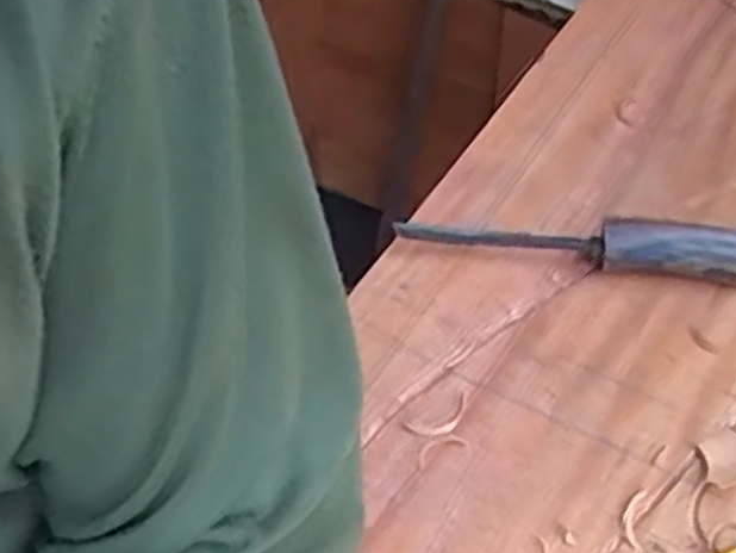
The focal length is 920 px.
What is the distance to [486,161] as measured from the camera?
622 millimetres

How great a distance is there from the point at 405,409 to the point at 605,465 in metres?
0.11

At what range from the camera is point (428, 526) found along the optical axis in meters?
0.45

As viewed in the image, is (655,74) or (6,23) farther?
(655,74)

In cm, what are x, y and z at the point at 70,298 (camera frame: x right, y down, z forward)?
(-7.3, 0.6, 24.3)

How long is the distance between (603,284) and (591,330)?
3.5 cm

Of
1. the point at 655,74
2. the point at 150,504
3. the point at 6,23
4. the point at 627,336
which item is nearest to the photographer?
the point at 6,23

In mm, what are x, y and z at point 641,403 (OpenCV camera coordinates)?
(150, 69, 483)

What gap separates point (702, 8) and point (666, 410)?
0.39 meters

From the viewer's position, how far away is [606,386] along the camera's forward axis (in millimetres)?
492

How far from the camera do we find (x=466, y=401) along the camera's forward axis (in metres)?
0.49

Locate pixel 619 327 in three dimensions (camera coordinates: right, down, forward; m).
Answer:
(0.148, 0.030, 0.520)

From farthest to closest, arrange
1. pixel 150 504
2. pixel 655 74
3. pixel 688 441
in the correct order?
pixel 655 74 > pixel 688 441 > pixel 150 504

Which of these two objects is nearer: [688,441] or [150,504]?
[150,504]

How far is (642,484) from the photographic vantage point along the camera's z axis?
451 mm

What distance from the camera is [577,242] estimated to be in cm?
54.2

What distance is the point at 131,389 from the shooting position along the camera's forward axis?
277mm

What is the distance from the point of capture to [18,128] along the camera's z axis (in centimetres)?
20.4

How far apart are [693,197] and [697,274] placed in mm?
72

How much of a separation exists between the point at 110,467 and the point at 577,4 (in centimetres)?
60.6

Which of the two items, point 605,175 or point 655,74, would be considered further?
point 655,74

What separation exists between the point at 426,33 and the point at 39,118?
1379mm

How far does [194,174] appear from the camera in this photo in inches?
10.09
